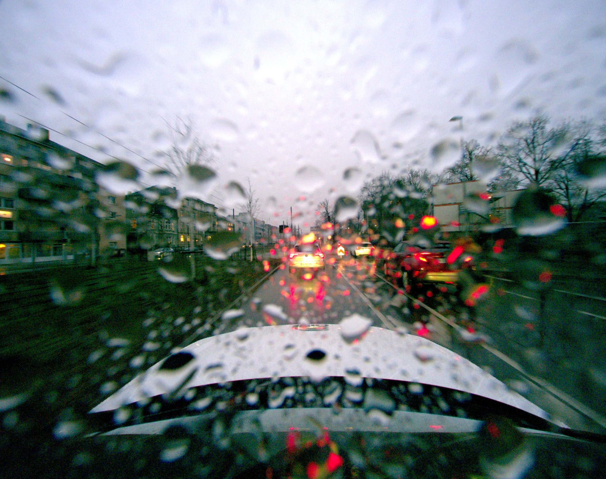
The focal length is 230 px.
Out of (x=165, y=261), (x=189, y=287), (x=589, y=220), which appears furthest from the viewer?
(x=165, y=261)

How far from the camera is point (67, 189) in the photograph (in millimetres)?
35176

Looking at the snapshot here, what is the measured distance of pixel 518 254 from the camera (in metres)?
17.1

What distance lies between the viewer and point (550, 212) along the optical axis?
43004 mm

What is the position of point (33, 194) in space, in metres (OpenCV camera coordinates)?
(-35.69, -5.62, 29.59)

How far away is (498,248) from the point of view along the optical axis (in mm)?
21082

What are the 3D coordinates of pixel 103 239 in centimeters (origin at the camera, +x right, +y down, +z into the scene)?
(-3542, 17, 3934)

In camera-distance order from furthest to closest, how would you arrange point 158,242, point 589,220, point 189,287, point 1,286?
1. point 158,242
2. point 589,220
3. point 1,286
4. point 189,287

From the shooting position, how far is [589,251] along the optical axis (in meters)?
13.3

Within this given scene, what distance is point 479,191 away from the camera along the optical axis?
29.4 meters

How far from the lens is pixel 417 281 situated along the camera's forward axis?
20.1 ft

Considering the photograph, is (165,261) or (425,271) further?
(165,261)

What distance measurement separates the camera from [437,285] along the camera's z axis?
5934 millimetres

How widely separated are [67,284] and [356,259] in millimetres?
16758

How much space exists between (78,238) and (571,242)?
5602 cm

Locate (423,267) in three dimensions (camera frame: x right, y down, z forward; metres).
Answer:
(3.11, 0.78, 6.07)

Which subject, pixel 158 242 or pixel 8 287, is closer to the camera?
pixel 8 287

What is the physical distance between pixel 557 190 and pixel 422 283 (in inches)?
1960

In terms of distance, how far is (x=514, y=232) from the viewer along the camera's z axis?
61.1 feet

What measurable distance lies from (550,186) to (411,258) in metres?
49.8

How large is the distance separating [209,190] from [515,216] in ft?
156

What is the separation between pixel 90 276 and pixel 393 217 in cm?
4888

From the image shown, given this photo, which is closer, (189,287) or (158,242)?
(189,287)
